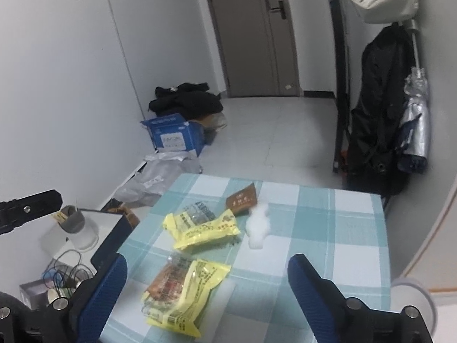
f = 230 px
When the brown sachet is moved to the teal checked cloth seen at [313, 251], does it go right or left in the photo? Right.
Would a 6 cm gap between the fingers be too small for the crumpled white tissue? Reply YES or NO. NO.
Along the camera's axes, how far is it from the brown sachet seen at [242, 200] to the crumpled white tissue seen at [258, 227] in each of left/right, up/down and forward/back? Right 1.6 cm, down 3.9 cm, back 5.7 cm.
